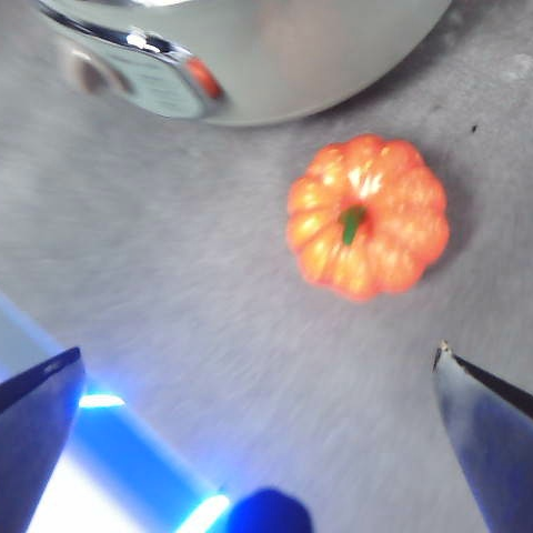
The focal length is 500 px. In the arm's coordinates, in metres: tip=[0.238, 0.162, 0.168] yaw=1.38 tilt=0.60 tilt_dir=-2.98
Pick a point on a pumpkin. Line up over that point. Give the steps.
Pumpkin: at (366, 228)
Going straight down, the gripper lands at: (323, 361)
Offset right in the picture ≈ 0.027 m
Offset up in the picture ≈ 0.063 m
Picture right, in the arm's axes = (cos(yaw), sin(yaw)) = (cos(1.38), sin(1.38)) = (0.190, 0.982)
Picture up, in the arm's axes = (-sin(yaw), cos(yaw)) = (-0.982, 0.190)
Move = offset right · picture right + offset up · picture up = 0.027 · (0.190, 0.982) + 0.063 · (-0.982, 0.190) = (-0.057, 0.038) m
Target = tip + move = (0.238, 0.162) + (-0.057, 0.038) = (0.181, 0.200) m
Distance to move = √((-0.057)² + 0.038²) = 0.069 m
Lined up before the move (within 0.02 m)? 0.069 ≥ 0.02, so no
